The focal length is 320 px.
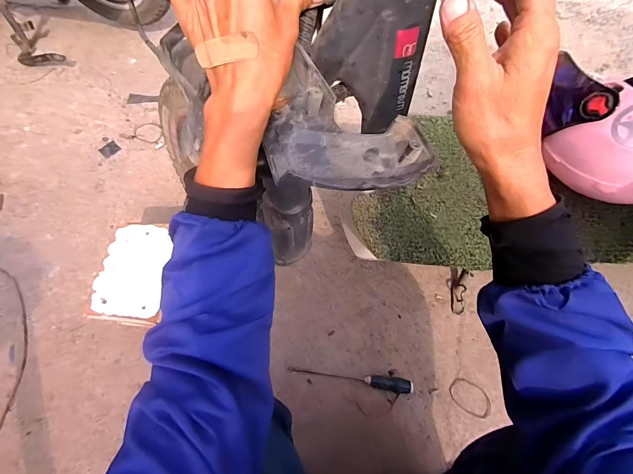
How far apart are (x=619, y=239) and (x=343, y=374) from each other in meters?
0.577

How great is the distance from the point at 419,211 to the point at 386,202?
0.217ft

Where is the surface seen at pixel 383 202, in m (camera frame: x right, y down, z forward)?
(0.119, -0.062, 0.562)

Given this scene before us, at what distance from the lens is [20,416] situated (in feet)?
2.119

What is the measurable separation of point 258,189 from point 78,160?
0.866 m

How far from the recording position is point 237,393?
0.293m

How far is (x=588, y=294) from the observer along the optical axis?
24.7 cm

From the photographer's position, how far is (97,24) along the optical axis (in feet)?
3.634

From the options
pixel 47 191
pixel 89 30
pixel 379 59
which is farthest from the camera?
pixel 89 30

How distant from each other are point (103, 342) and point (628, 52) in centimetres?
183.3

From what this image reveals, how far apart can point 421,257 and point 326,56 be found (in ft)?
1.201

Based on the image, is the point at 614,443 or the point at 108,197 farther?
the point at 108,197

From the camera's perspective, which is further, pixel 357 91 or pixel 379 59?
pixel 357 91

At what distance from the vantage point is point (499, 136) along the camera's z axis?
0.758 ft

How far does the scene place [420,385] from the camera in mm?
694

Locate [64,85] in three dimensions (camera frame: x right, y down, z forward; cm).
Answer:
(-79.2, -47.9, 100.3)

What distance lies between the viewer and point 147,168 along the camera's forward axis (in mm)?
899

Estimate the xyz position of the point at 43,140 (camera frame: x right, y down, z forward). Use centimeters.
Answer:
(-79.1, -27.8, 92.2)

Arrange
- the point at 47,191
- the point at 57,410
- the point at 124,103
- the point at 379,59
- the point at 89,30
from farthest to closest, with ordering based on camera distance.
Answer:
the point at 89,30, the point at 124,103, the point at 47,191, the point at 57,410, the point at 379,59

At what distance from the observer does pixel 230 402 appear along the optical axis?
265 mm

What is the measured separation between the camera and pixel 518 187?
239 millimetres

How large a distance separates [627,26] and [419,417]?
4.950ft

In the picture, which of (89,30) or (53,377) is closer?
(53,377)
